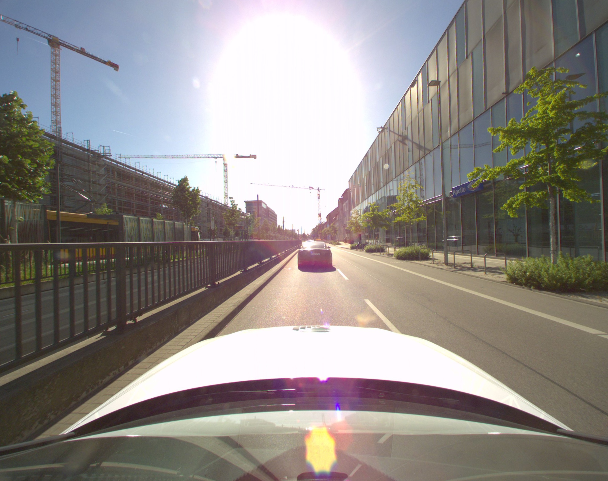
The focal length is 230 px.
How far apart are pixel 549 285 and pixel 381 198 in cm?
3004

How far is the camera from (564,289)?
21.2 feet

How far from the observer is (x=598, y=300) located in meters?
5.33

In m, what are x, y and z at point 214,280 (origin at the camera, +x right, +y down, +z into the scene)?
(-2.12, 0.91, 5.13)

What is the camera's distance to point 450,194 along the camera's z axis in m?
17.9

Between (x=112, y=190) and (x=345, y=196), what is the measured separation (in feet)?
200

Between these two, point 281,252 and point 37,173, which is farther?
point 281,252

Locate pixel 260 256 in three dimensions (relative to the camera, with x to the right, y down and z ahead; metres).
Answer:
(-2.08, 0.75, 9.98)

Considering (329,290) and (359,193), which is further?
(359,193)

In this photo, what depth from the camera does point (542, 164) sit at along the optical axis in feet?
24.8

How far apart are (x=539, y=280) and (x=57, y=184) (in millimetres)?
17933

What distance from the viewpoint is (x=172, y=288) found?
3597 mm

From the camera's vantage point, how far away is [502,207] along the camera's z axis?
8691 millimetres

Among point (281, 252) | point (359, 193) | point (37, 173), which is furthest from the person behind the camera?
point (359, 193)

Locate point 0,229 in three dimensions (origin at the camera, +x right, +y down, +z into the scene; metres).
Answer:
(-10.49, -0.33, 7.76)

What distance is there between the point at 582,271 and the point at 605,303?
179 cm

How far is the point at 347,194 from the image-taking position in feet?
219

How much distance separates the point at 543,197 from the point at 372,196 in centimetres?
3339

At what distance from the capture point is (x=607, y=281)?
6.30 m

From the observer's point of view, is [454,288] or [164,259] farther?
[454,288]

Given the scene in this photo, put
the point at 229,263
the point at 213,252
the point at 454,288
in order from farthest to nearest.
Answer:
the point at 454,288
the point at 229,263
the point at 213,252

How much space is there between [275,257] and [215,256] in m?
8.52

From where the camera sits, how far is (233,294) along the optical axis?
579 centimetres
